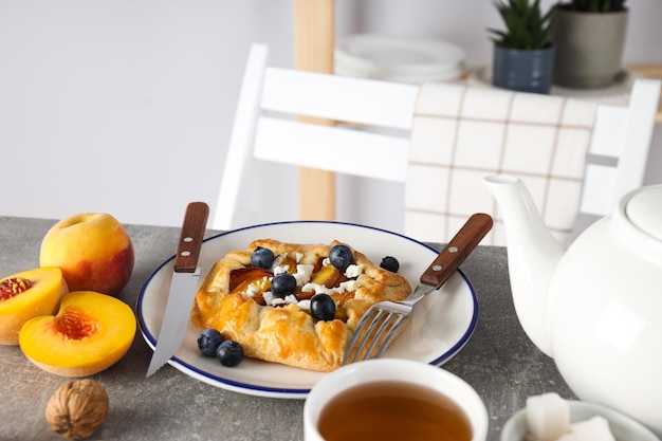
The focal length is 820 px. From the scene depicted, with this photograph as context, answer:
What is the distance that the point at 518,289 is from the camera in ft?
2.39

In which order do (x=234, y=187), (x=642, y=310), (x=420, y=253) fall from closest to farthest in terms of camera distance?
1. (x=642, y=310)
2. (x=420, y=253)
3. (x=234, y=187)

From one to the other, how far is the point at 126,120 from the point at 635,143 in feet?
4.61

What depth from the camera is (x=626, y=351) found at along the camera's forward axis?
617mm

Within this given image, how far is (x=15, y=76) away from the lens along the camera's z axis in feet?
7.02

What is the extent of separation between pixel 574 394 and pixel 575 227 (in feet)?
4.87

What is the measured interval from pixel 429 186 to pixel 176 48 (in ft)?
3.36

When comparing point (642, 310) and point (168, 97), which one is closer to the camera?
point (642, 310)

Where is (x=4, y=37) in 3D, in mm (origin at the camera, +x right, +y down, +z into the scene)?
(-834, -468, 2094)

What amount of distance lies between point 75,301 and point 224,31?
4.50 ft

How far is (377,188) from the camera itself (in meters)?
2.21

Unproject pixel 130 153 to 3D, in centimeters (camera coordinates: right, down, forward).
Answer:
(-54, -18, 222)

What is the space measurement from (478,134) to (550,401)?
77cm

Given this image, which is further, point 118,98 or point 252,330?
point 118,98

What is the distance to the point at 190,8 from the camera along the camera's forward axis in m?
2.05

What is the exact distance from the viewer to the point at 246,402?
2.43 feet

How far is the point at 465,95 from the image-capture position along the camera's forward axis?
4.24 ft

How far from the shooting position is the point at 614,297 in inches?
24.6

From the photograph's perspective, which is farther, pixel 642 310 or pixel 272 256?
pixel 272 256

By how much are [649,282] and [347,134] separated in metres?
0.80

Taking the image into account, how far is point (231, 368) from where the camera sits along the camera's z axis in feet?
2.46

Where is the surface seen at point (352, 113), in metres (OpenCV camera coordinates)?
(0.04, -0.17, 1.34)

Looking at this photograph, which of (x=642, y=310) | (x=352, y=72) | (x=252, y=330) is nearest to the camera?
(x=642, y=310)
